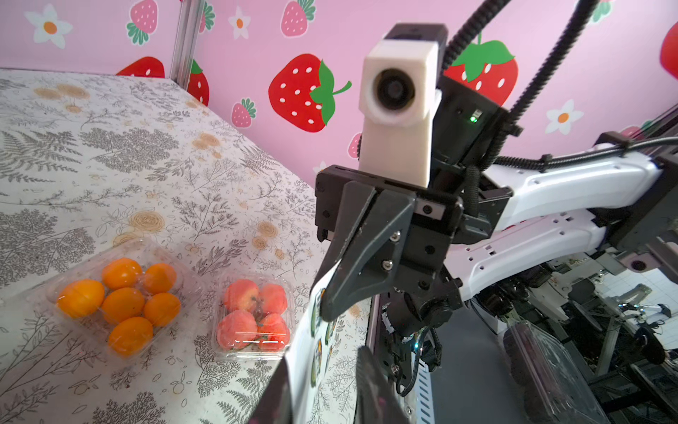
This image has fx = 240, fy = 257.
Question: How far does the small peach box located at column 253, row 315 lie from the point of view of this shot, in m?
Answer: The camera is 0.280 m from the small peach box located at column 253, row 315.

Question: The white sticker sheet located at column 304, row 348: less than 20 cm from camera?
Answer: Yes.

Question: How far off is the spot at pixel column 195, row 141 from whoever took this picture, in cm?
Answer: 51.0 cm from the camera.

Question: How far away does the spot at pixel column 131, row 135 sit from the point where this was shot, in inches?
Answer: Maybe 16.7 in.

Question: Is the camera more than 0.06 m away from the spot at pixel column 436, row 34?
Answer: Yes.

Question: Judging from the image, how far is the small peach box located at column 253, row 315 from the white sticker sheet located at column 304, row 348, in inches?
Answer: approx 8.5 in

